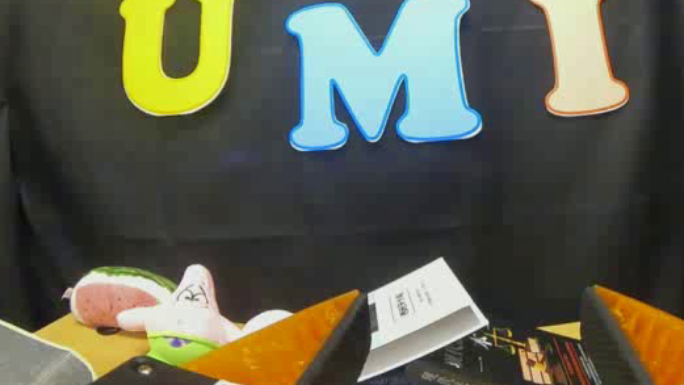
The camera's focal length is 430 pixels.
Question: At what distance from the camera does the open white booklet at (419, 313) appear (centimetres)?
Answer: Approximately 40.3 cm

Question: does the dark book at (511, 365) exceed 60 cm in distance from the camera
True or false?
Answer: False

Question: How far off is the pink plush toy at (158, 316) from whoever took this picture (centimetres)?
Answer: Approximately 61.3 cm

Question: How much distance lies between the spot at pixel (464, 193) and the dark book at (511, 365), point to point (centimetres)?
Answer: Approximately 41.9 cm

